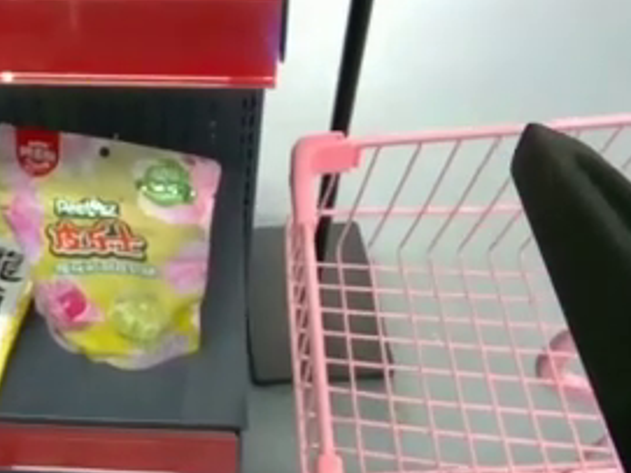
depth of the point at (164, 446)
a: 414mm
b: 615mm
b
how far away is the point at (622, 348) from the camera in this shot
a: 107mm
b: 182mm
a
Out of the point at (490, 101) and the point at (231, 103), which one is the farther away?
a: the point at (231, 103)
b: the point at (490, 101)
b
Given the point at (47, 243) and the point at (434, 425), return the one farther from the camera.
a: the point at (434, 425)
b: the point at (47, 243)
a
